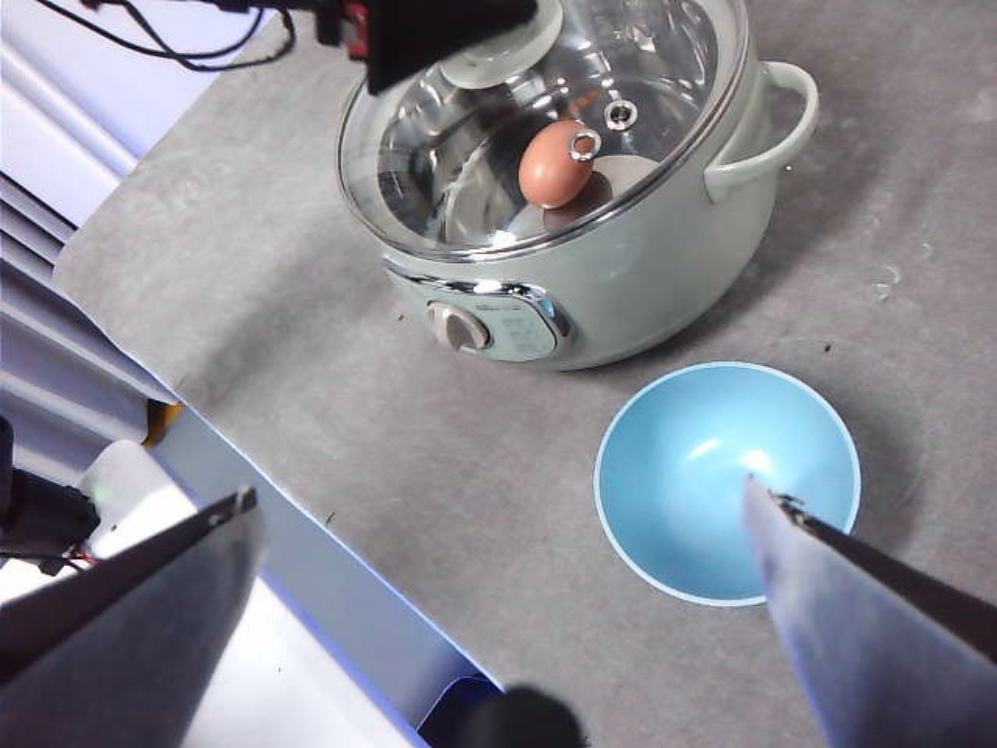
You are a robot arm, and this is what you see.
i need the depth for the lid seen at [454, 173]
Use a full sentence. Judging by eye, the lid is 49.8 cm from the camera.
Compute the up-down displacement of the lid from the gripper's pointing axis in the gripper frame. Use a full sentence. In the gripper frame, the vertical correction needed to align with the lid is 2.3 cm up.
Up or down from the gripper's aim in the wrist cam: how far to the brown egg? Use a full sentence. The up/down offset of the brown egg from the tool axis, in the gripper frame, is 3.5 cm up.
how far left-right is the blue plate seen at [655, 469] relative to the hand
Use a full sentence. With respect to the gripper tips, the lateral displacement of the blue plate is 7.9 cm right.
Advance the TCP 70 cm along its approach direction: would it remain short of the brown egg? no
To grab the brown egg, do I steer left or right? Use a full sentence. With respect to the fingers, the brown egg is located on the right.
